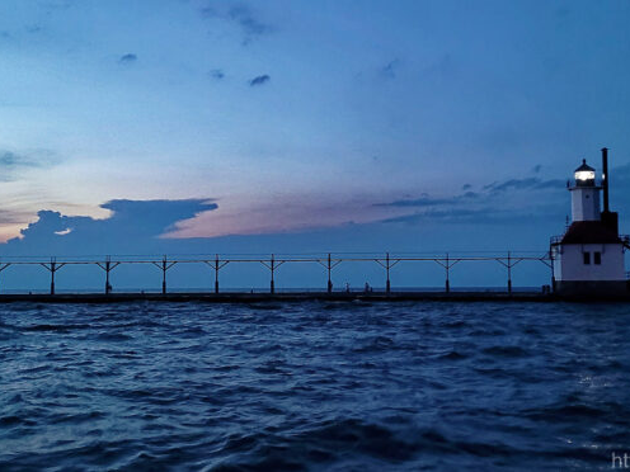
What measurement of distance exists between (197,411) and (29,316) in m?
41.2

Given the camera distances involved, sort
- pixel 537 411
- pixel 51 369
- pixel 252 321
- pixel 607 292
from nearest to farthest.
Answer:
pixel 537 411, pixel 51 369, pixel 252 321, pixel 607 292

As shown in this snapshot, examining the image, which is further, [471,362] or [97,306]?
[97,306]

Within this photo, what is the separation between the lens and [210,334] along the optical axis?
32.4 m

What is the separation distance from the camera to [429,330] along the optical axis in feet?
109

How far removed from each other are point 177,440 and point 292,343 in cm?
1686

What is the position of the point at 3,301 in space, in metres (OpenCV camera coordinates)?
(-37.93, 7.99, 70.88)

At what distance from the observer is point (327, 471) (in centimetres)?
925

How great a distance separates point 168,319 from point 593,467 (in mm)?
38698

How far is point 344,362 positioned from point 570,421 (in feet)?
33.4

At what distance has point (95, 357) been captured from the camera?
23.4 metres

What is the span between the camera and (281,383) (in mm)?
16831

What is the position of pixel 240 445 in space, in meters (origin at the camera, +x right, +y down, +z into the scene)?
(-1.35, 3.83, 10.48)

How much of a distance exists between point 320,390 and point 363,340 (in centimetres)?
1255

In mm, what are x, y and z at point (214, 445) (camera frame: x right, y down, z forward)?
(-1851, 3865, 10581)

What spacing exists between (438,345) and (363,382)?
389 inches

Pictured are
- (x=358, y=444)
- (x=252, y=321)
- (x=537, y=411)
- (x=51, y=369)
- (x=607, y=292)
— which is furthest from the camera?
(x=607, y=292)

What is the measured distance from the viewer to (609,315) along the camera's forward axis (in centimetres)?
4397

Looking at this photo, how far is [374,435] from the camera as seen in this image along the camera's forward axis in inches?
433

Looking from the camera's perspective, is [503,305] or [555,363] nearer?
[555,363]

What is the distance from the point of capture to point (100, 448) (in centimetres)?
1059

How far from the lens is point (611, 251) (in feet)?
183

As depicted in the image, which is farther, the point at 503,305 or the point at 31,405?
the point at 503,305
